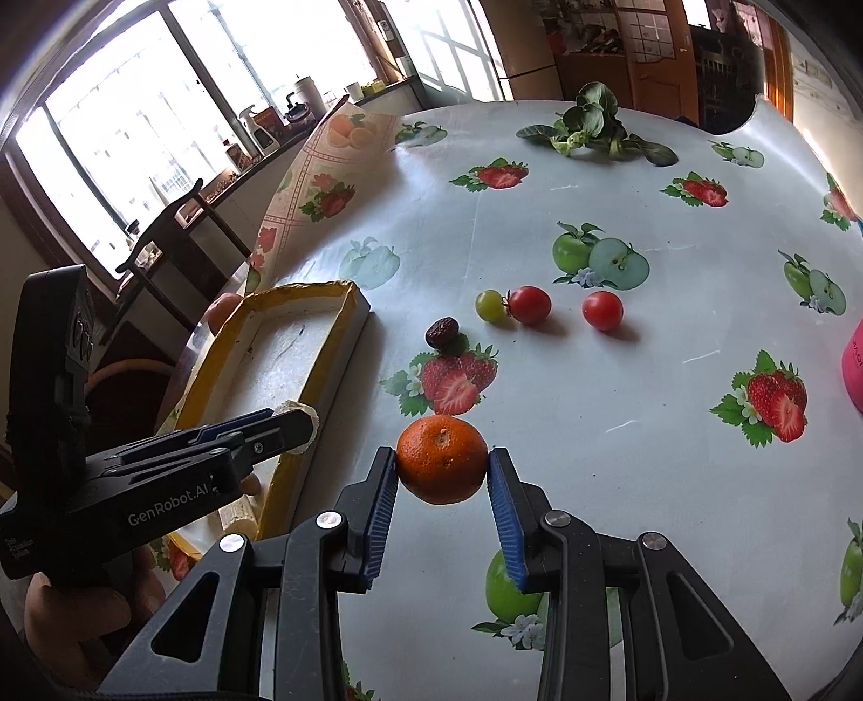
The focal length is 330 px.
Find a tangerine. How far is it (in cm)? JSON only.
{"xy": [442, 458], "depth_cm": 11.3}
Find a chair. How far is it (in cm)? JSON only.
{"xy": [187, 261], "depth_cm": 91.0}
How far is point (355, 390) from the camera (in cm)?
28.3
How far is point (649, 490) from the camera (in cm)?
15.8
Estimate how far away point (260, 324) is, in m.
0.391
